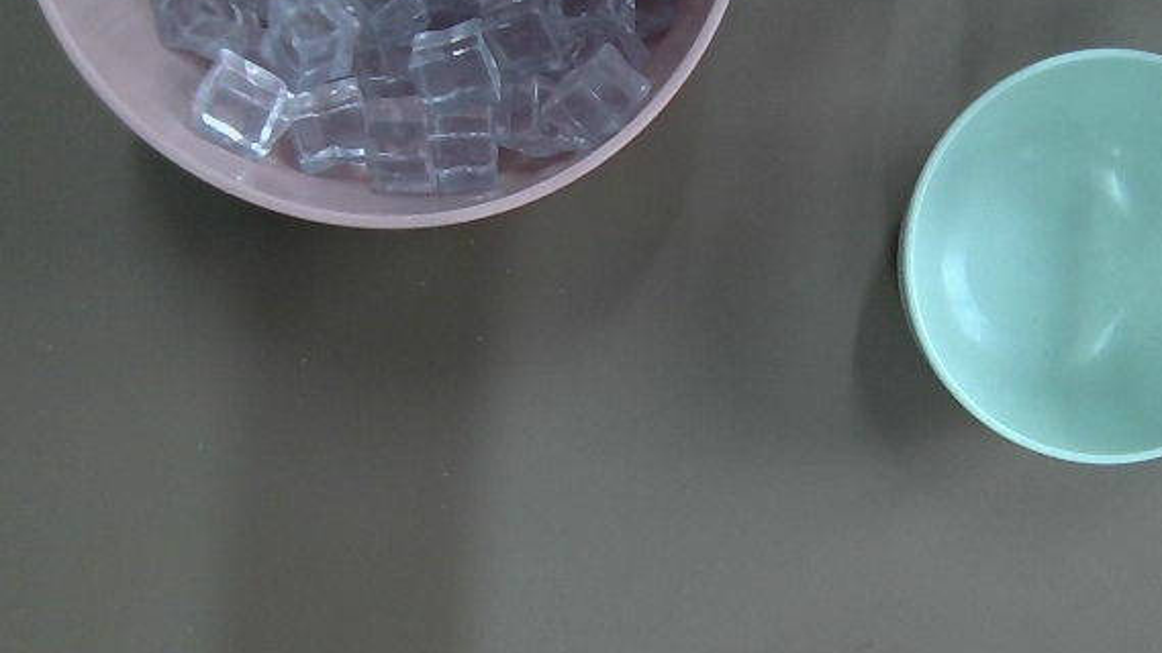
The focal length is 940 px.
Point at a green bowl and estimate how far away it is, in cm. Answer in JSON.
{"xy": [1105, 272], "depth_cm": 35.6}
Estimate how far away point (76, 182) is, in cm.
34.3
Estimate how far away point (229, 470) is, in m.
0.349
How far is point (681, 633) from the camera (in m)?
0.360
